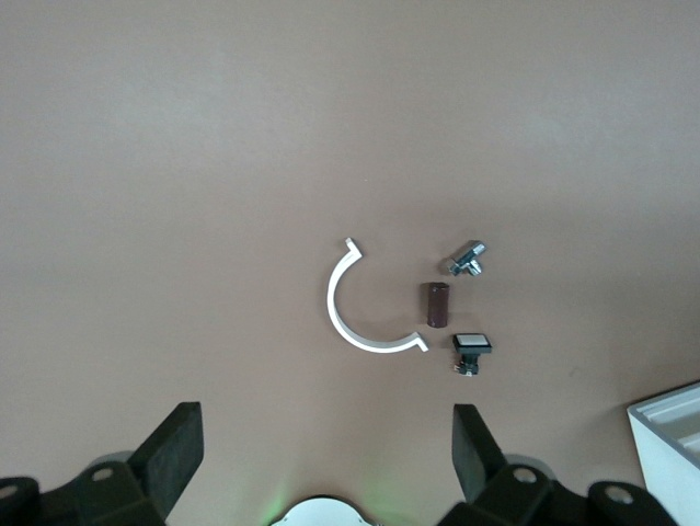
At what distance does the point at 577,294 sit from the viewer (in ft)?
2.047

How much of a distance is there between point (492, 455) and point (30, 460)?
2.721 feet

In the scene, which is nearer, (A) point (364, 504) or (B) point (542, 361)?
(B) point (542, 361)

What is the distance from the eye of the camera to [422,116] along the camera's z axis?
55.9 centimetres

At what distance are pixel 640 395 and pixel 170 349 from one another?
740 mm

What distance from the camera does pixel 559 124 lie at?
0.564m

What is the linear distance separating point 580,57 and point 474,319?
377mm

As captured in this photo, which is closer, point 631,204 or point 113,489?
point 113,489

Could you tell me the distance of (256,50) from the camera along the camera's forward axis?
53.6 cm

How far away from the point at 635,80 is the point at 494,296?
1.112 feet

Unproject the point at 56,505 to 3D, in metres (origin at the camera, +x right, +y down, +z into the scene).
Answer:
(-0.072, 0.059, 0.103)

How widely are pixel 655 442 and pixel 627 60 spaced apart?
1.738 ft

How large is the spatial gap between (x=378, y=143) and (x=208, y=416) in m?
0.488

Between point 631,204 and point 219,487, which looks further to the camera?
point 219,487

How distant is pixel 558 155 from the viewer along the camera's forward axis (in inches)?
22.58

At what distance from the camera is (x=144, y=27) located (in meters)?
0.527

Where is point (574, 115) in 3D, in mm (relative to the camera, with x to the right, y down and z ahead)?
(300, -196, 561)

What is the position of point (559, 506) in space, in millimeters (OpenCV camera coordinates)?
(50, 58, 98)

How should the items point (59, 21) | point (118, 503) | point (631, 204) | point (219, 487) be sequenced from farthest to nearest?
point (219, 487)
point (631, 204)
point (59, 21)
point (118, 503)

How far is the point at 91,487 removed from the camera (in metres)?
0.105

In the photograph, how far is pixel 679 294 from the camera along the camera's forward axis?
24.73 inches

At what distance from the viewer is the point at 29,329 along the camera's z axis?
0.622 m

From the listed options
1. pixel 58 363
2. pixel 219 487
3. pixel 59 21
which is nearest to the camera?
pixel 59 21
